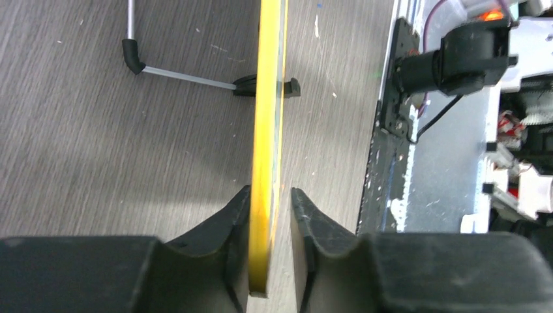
whats the distance gripper tips -> the whiteboard at (267, 98)
[1] 5.6 in [2] 10.6 in [3] 3.0 in [4] 1.6 in
[3]
